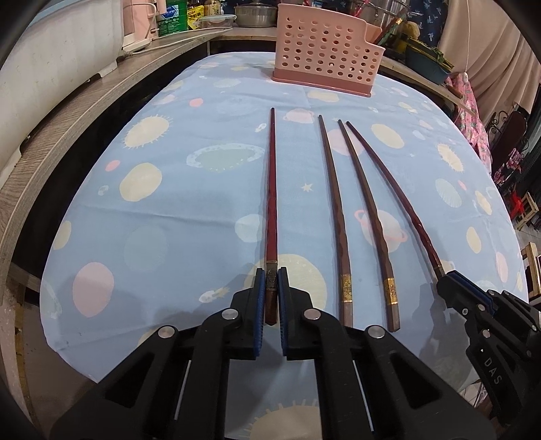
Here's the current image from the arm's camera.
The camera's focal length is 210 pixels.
Q: In this image, is the spot at (x=352, y=381) over 2 cm away from the camera? (Y/N)
A: Y
Q: Is the spot at (x=289, y=109) more remote from the camera than the spot at (x=124, y=242)? (Y/N)
A: Y
Q: The spot at (x=253, y=138) or the spot at (x=338, y=197): which one is nearer the camera?
A: the spot at (x=338, y=197)
Q: At what distance from the camera does the spot at (x=153, y=110) appear?
A: around 23.5 cm
Q: The spot at (x=404, y=280) — depth?
A: around 13.4 cm
Q: How distant is the spot at (x=352, y=381) from the spot at (x=153, y=110)?
A: around 34.0 cm
Q: How far does the spot at (x=124, y=242) sit from the spot at (x=338, y=197)?
A: around 18.0 cm
